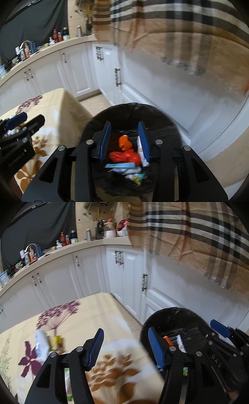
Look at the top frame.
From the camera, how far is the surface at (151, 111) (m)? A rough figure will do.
0.30
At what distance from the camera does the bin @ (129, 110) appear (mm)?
324
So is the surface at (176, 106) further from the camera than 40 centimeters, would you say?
No
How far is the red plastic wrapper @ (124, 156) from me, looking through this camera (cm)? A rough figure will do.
25
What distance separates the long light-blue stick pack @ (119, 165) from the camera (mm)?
236
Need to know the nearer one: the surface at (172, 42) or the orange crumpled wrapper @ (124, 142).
surface at (172, 42)
